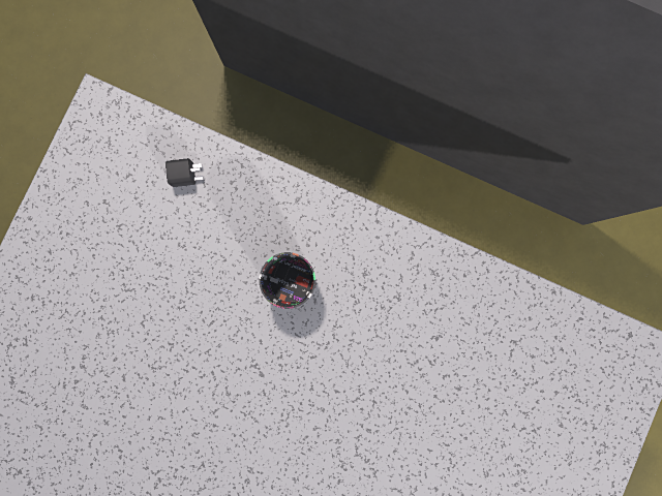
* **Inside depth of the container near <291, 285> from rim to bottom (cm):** 8.8
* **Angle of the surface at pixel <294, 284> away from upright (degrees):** 90
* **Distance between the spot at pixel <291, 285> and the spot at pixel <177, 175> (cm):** 27.9
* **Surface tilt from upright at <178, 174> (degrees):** 88
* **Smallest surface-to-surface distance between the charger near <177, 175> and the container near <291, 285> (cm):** 20.0
